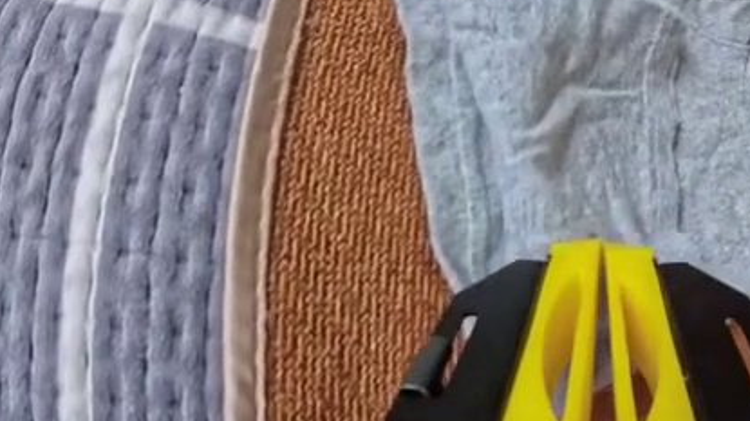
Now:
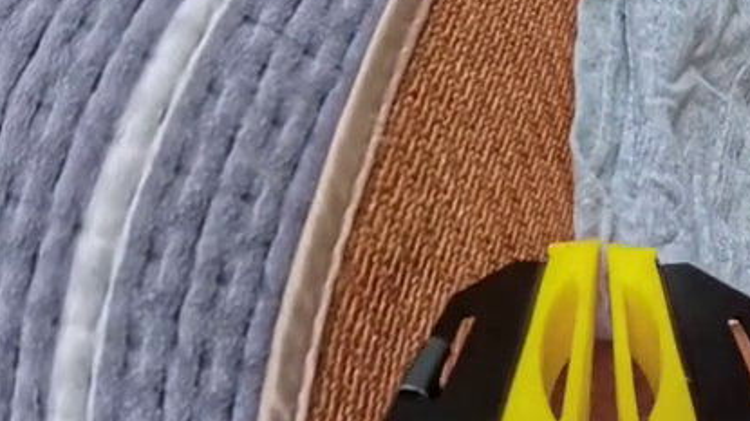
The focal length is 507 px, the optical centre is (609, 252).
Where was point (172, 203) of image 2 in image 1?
out of view
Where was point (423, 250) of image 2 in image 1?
[345, 394]
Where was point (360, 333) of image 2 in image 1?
out of view
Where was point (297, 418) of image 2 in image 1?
out of view
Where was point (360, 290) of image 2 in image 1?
out of view
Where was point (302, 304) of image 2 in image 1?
out of view
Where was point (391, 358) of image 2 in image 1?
out of view
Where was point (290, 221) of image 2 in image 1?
[215, 410]
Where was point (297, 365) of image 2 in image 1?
out of view
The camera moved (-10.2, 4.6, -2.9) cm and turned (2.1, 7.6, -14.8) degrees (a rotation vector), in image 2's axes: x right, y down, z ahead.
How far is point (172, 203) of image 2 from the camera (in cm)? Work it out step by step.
Match in image 1: out of view, so can't triangulate
Depth by eye ≈ 16.4 cm
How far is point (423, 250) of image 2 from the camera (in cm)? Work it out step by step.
Match in image 1: (345, 394)
Lens distortion: too large to triangulate
Depth by eye ≈ 26.5 cm
